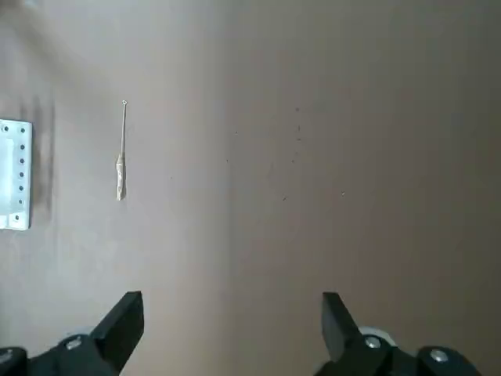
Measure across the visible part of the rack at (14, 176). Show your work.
Real span ≈ 21.8 cm
Opposite edges: (16, 121), (16, 229)
Span in pixels = 229 − 121 = 108 px
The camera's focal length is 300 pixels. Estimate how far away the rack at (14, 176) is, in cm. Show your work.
Depth = focal length × real span / span in pixels = 300 × 21.8 / 108 = 60.6 cm
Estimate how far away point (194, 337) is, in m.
0.62
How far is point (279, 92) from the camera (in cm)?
56.9
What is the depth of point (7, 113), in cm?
60.4
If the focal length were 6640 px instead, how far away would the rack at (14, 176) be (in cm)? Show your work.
Depth = focal length × real span / span in pixels = 6640 × 21.8 / 108 = 1340.3 cm
